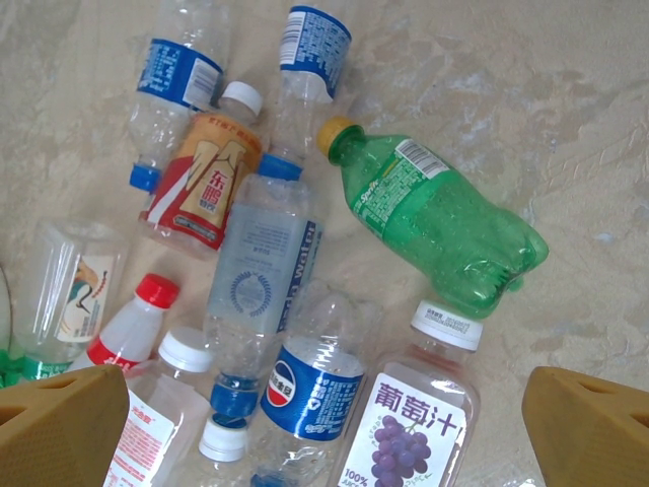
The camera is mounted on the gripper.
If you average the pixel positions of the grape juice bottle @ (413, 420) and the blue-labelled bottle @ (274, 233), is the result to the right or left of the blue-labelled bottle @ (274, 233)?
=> Right.
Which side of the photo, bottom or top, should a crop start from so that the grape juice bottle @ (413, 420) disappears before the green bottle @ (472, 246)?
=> Bottom.
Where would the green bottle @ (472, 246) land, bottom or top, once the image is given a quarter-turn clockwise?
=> Bottom.
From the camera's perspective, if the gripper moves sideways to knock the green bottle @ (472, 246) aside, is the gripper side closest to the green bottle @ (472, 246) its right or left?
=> Right.
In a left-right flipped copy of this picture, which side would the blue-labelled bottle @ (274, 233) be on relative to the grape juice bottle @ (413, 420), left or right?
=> Right.
